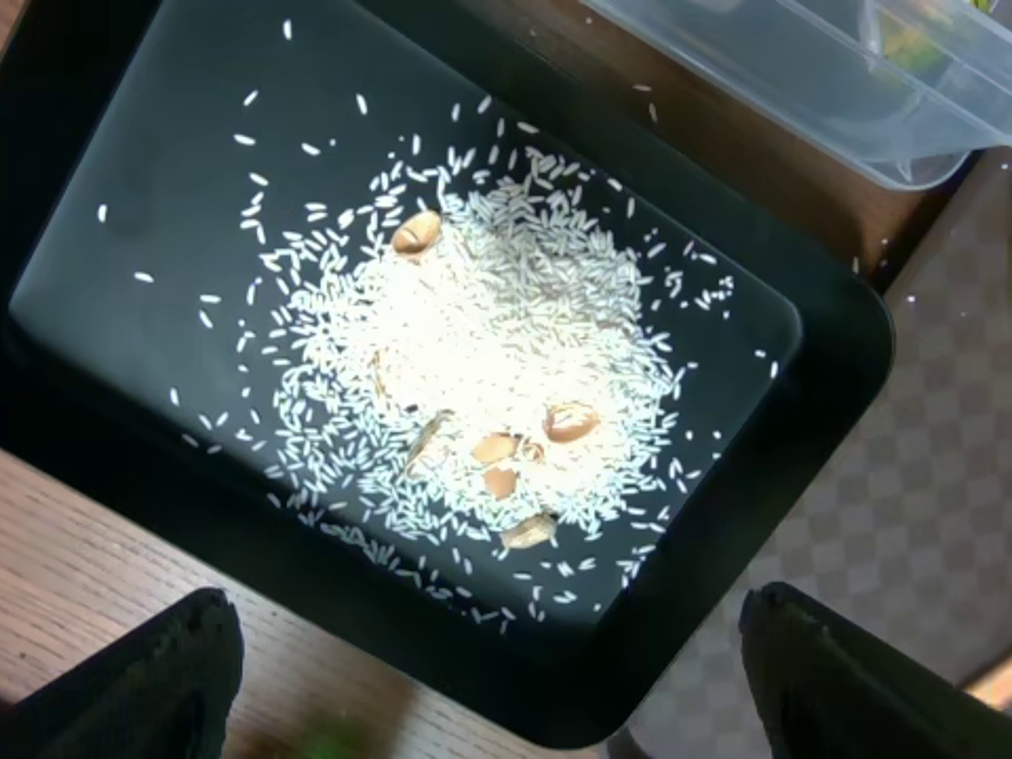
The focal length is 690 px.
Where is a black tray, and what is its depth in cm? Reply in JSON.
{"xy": [32, 372], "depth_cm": 24.3}
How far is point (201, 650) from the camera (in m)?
0.08
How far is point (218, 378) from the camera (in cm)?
24.6
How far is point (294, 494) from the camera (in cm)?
25.5
